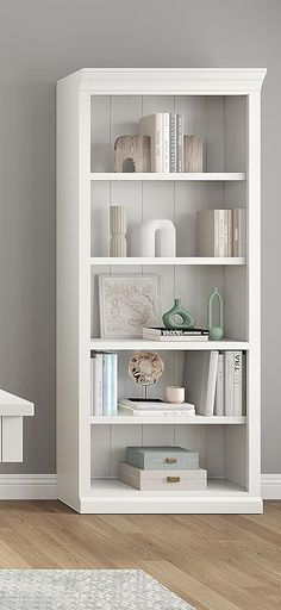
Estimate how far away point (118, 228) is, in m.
5.527
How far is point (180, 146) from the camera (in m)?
5.488
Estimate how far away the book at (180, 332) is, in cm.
547.3
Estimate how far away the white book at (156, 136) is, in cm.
545.7
